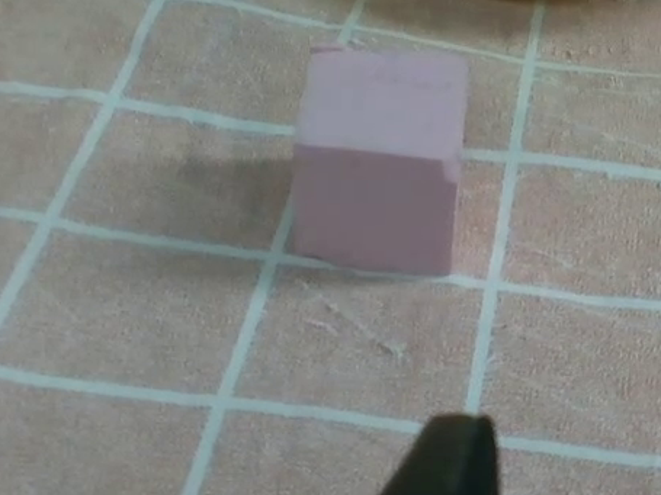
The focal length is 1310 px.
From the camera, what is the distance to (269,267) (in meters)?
0.293

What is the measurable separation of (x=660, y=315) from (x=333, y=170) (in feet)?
0.254

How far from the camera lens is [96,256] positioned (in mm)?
295

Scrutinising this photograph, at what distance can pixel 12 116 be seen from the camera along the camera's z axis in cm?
32.7

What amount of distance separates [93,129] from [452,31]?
96 mm

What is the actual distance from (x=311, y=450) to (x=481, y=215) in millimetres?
73

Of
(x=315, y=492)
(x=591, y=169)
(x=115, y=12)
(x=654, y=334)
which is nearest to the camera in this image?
(x=315, y=492)

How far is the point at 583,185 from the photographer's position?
0.309m

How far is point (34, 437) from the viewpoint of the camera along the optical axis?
0.866 feet

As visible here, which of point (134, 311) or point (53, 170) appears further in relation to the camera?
point (53, 170)

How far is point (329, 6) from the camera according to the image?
1.174 feet

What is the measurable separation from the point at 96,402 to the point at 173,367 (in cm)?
1.6

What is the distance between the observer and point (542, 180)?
1.016 feet

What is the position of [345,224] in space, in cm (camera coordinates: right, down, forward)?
(0.3, -0.5, 28.3)

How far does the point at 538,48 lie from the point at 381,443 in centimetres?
13.2

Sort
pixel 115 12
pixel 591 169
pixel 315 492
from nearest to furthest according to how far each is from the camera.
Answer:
pixel 315 492 < pixel 591 169 < pixel 115 12

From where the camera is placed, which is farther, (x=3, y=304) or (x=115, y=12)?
(x=115, y=12)

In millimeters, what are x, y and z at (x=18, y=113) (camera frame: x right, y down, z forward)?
(-73, -32, 328)

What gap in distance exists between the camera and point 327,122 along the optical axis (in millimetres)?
272

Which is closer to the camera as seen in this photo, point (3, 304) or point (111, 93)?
point (3, 304)

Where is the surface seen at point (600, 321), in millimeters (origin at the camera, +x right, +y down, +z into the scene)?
(58, 16, 280)

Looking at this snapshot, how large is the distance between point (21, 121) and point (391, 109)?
9.8 centimetres

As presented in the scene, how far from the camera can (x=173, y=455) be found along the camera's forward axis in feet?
0.854
